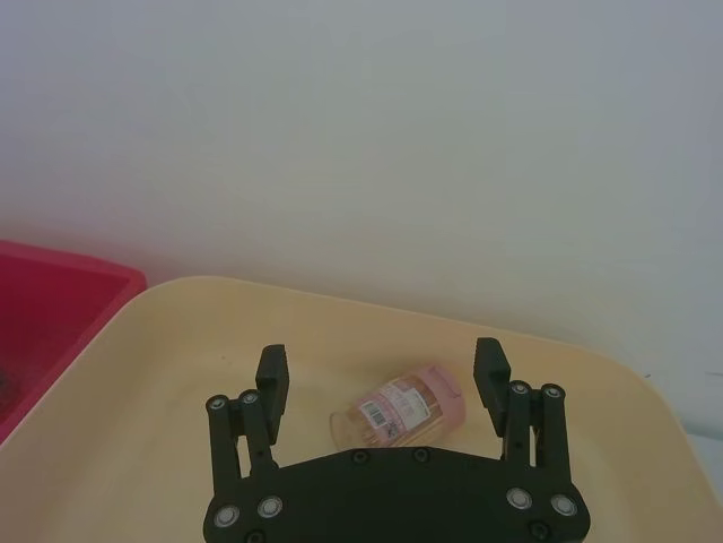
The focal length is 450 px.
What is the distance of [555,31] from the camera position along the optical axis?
220 mm

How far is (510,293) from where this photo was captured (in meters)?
0.32

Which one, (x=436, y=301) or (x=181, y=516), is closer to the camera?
(x=181, y=516)

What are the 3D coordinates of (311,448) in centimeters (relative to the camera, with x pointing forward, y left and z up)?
(29.9, 3.5, -11.9)

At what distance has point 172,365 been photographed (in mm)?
326

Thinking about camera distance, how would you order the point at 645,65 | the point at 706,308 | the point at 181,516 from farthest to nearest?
the point at 706,308 > the point at 181,516 > the point at 645,65

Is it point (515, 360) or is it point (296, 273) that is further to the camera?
point (296, 273)

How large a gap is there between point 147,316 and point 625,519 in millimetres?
335

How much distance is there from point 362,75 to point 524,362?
0.21m

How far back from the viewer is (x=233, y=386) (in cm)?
32.8

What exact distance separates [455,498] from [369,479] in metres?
0.02

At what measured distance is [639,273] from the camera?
28.7cm

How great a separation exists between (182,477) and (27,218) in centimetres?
26.0

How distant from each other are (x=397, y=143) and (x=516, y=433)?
0.618 ft

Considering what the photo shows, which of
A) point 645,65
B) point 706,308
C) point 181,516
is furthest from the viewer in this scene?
point 706,308

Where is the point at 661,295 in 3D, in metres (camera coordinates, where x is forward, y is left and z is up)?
(0.293, -0.198, -0.016)

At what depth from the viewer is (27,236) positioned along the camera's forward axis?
379 millimetres

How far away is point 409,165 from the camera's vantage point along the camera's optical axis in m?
0.28

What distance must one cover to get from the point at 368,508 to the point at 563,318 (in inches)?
10.55

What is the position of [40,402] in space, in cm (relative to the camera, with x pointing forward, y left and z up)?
(22.0, 16.2, -6.6)

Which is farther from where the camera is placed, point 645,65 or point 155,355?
point 155,355

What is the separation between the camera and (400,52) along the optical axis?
24.1 cm

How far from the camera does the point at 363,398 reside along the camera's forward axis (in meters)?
0.29
